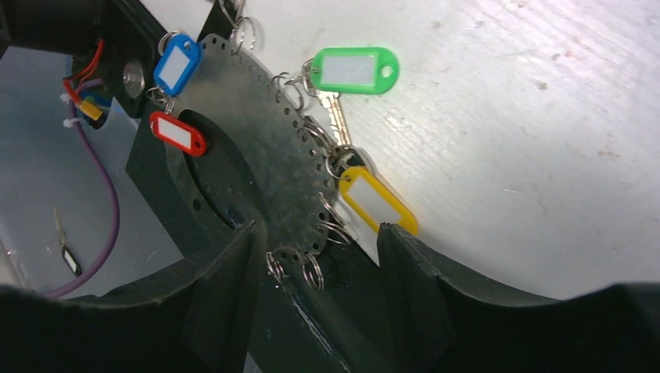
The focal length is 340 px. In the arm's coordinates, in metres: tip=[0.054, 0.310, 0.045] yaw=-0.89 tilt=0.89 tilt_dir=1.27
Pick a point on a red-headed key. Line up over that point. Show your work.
Red-headed key: at (170, 130)
Where the gripper would land: (360, 211)
Offset right in the image: about -0.149 m
Offset up in the image: about 0.041 m
Image right, in the arm's axes = (cos(yaw), sin(yaw)) = (cos(-0.89), sin(-0.89)) = (0.629, -0.777)
Image up, in the arm's axes = (-sin(yaw), cos(yaw)) = (0.777, 0.629)
Move = offset right * image right + offset up * image up = -0.149 * (0.629, -0.777) + 0.041 * (0.777, 0.629) = (-0.062, 0.142) m
Target = tip + move = (0.054, 0.310) + (-0.062, 0.142) = (-0.008, 0.452) m
Distance to move = sqrt((-0.062)^2 + 0.142^2) = 0.155 m
Already lined up (within 0.02 m)? 0.155 >= 0.02, so no
